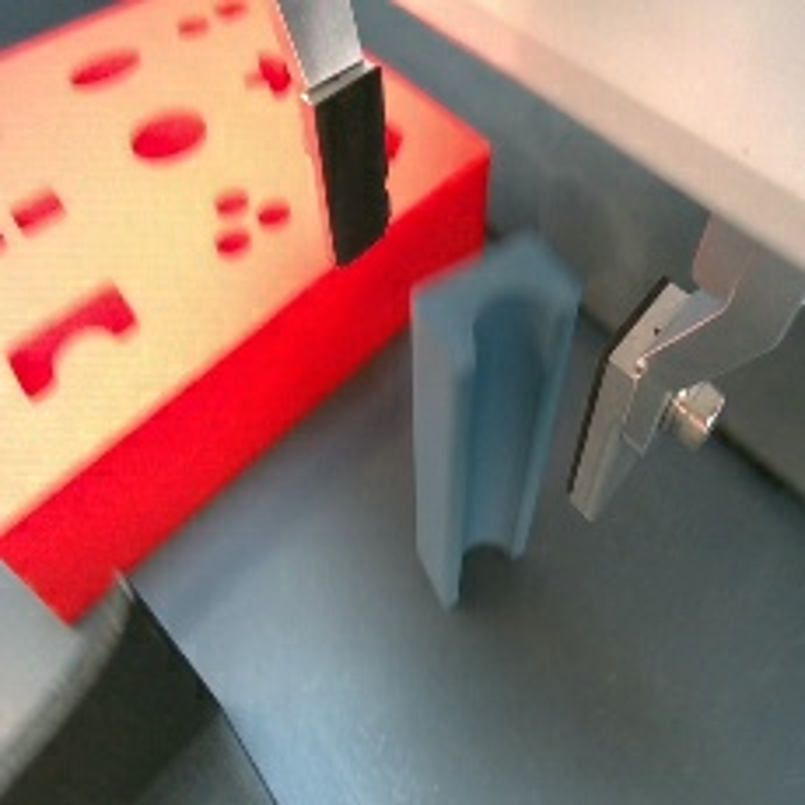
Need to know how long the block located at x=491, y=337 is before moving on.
Approximately 9.8 cm
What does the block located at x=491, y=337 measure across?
Approximately 4.1 cm
